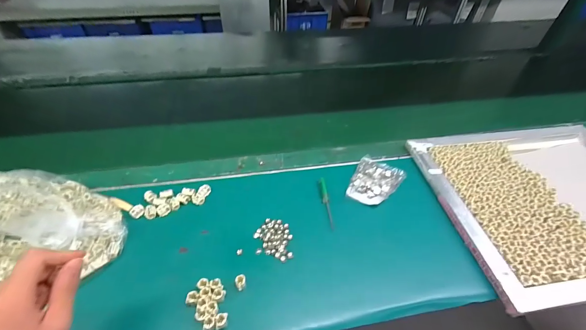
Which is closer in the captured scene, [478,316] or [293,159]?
[293,159]

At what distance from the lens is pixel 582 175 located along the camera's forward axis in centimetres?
70.6

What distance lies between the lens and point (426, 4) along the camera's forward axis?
187.1 centimetres

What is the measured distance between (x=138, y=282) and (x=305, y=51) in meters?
2.08

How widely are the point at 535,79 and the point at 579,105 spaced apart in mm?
254

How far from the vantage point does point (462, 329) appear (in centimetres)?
105.1

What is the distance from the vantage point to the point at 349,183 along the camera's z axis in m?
0.55

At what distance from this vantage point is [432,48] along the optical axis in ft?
6.61

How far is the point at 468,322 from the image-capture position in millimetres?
1050

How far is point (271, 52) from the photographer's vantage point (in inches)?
81.69

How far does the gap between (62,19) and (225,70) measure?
163.7 cm

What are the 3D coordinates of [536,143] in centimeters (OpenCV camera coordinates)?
(59.7, -5.4, 67.0)

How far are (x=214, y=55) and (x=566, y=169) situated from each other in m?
1.24

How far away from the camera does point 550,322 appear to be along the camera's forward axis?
0.91m

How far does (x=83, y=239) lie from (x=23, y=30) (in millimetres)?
1976

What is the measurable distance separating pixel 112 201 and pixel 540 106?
1250mm

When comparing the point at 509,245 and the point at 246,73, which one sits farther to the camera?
the point at 246,73

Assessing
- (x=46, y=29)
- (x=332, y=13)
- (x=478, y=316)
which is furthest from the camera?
(x=332, y=13)

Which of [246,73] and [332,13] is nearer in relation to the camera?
[246,73]

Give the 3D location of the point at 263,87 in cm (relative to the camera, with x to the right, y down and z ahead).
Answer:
(-9.8, -25.5, 90.1)

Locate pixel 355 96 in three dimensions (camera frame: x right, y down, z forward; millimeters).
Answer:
(208, -225, 900)

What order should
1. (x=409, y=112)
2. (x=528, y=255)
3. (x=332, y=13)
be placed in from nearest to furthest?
(x=528, y=255), (x=409, y=112), (x=332, y=13)

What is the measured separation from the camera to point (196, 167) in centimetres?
57.5
